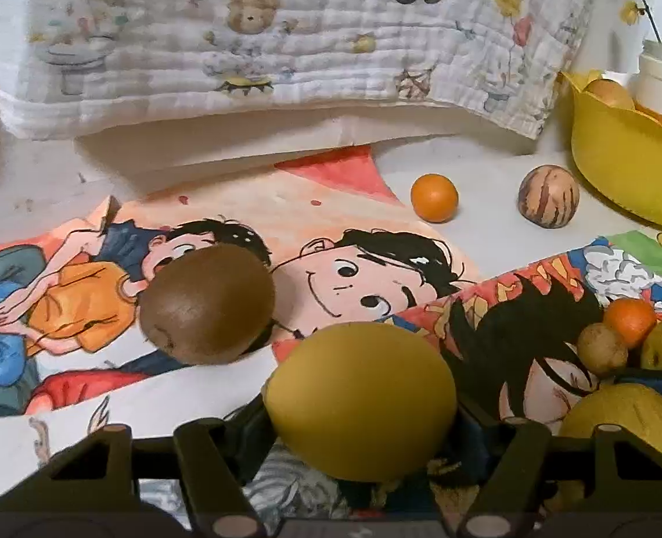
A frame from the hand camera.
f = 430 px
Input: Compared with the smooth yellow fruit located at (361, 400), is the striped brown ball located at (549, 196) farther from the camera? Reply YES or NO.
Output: YES
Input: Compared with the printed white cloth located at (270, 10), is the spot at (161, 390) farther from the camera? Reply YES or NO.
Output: NO
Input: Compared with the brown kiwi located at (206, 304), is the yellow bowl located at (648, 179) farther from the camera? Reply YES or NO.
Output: YES
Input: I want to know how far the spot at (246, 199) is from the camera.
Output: 30 cm
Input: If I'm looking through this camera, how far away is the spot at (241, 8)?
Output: 21 cm
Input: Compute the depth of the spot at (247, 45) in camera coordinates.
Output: 23 cm
